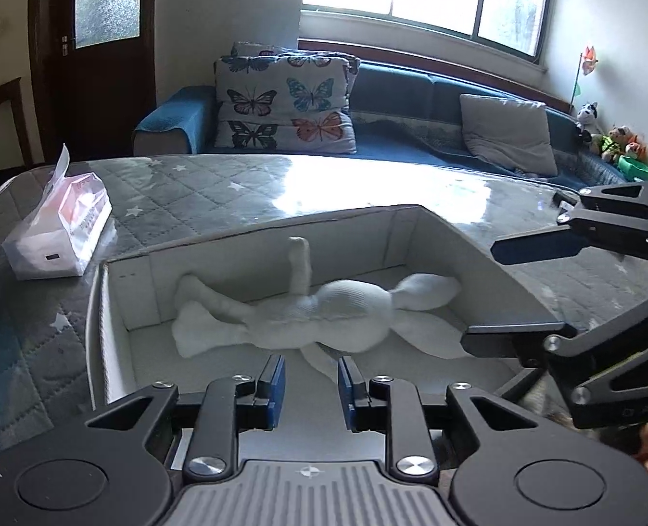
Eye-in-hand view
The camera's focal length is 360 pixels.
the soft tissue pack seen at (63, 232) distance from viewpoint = 26.0 cm
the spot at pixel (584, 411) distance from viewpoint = 9.2 cm
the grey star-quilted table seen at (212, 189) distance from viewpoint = 44.6 cm
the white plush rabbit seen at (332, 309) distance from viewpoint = 23.8 cm
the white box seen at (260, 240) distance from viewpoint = 26.2 cm
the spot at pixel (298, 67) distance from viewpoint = 140.4 cm
